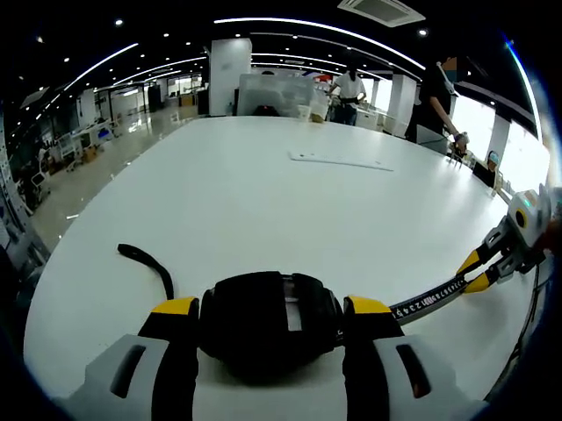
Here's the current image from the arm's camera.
What's the camera's distance to the case at (268, 322)? Answer: 0.072 metres
Range to point (188, 236)? Answer: 0.227 metres
If you measured straight from the case at (268, 322) to point (244, 206) with a ruler, what would you get? Answer: 0.224 metres
distance point (334, 126) and point (154, 277) Answer: 1.002 metres
